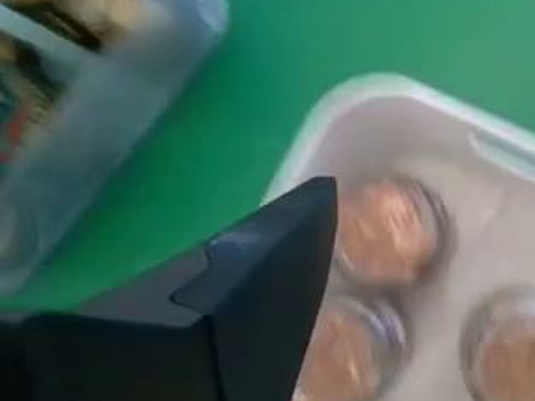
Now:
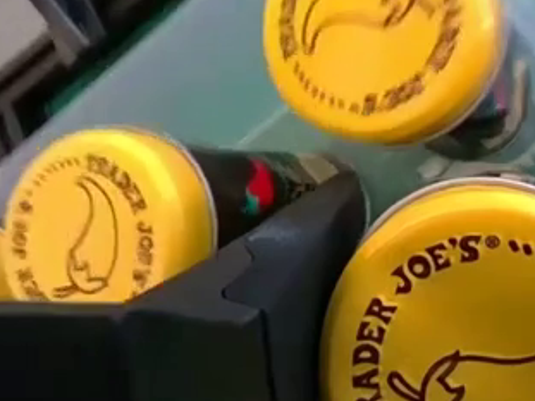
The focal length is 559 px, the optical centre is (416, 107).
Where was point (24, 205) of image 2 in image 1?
out of view
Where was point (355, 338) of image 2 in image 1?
moved
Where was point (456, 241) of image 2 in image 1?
out of view
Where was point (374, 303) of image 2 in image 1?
moved
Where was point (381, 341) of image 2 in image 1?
moved
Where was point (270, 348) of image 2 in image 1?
on the gripper
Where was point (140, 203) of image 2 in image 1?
out of view
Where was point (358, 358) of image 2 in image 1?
moved
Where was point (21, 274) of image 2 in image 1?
out of view
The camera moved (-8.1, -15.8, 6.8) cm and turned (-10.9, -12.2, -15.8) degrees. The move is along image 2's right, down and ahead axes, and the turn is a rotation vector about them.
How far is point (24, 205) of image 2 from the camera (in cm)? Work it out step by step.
Match in image 1: out of view, so can't triangulate
Depth by eye ≈ 12.5 cm
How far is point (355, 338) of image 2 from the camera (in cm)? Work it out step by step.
Match in image 1: it moved, so can't triangulate
Depth by eye ≈ 7.4 cm
